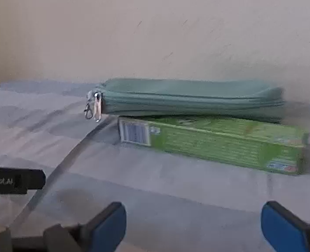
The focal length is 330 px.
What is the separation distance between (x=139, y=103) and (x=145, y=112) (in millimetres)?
12

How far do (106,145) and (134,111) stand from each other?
61 millimetres

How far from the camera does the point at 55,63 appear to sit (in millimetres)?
594

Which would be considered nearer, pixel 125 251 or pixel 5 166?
pixel 125 251

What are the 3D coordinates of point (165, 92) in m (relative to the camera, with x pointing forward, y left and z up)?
(0.347, -0.011, 0.036)

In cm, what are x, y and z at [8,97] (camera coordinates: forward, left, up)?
(57.0, 28.1, 5.3)

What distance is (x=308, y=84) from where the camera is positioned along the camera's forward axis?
1.382ft

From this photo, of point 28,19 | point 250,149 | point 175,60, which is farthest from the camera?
point 28,19

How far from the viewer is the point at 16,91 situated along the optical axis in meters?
0.595

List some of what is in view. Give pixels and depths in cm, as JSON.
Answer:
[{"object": "teal zip pouch", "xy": [190, 99], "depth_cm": 33.4}, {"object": "green box", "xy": [216, 143], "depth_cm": 31.1}]

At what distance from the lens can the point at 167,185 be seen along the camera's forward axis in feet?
0.974

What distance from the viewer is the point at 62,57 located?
0.579 meters

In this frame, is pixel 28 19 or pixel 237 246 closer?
pixel 237 246

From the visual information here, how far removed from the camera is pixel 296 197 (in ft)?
0.838

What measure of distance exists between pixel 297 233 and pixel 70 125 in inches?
14.76

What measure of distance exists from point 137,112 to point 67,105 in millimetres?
192

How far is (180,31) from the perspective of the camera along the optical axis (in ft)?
1.528

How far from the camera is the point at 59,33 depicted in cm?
55.8
